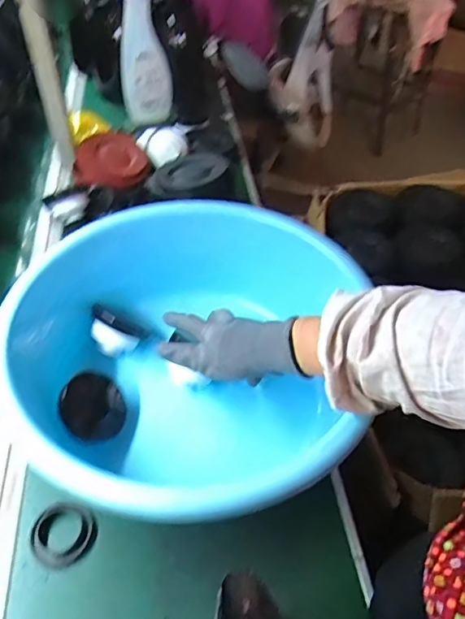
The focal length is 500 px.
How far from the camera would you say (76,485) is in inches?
15.15

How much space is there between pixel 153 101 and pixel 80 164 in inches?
10.27

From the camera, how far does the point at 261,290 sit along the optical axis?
664 millimetres

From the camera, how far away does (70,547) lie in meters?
0.469

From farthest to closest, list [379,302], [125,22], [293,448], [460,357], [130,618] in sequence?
[125,22] → [293,448] → [130,618] → [379,302] → [460,357]

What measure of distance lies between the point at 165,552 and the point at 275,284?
1.118 feet

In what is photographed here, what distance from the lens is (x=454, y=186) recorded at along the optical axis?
1040 millimetres

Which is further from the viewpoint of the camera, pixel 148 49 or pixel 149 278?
pixel 148 49

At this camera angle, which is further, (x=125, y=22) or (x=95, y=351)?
(x=125, y=22)

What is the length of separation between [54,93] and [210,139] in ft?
1.031

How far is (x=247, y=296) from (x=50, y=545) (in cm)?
37.1

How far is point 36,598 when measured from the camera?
447mm

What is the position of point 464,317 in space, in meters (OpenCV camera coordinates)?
(0.153, 0.005, 0.326)

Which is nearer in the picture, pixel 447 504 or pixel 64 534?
pixel 64 534

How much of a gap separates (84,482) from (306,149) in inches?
71.98

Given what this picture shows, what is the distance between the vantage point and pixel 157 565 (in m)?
0.465

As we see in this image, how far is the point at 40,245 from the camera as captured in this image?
2.583 feet

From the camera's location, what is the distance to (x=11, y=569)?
460 millimetres

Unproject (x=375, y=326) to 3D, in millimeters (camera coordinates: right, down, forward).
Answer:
(108, 13, 375)

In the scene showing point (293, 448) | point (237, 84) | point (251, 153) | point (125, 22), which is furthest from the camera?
point (251, 153)

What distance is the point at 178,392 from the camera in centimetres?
59.0

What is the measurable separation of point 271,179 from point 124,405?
1.799m

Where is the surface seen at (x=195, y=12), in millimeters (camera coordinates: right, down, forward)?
(-77, -621, 1035)
